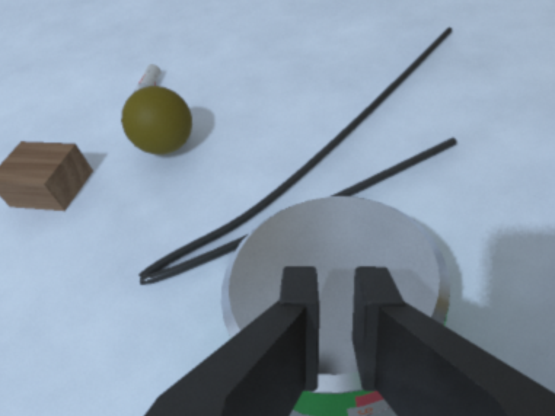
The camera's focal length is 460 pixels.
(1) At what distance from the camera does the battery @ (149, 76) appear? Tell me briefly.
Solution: The battery @ (149, 76) sits about 33.8cm away.
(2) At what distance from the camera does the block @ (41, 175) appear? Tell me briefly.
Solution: The block @ (41, 175) sits about 26.1cm away.
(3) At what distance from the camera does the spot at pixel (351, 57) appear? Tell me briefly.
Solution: The spot at pixel (351, 57) sits about 33.0cm away.
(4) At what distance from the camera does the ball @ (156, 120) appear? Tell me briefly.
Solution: The ball @ (156, 120) sits about 26.1cm away.
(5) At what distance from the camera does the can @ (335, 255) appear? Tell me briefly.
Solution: The can @ (335, 255) sits about 17.4cm away.
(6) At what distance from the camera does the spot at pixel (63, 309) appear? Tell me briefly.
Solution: The spot at pixel (63, 309) sits about 22.5cm away.
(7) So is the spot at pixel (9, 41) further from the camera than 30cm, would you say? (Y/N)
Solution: Y
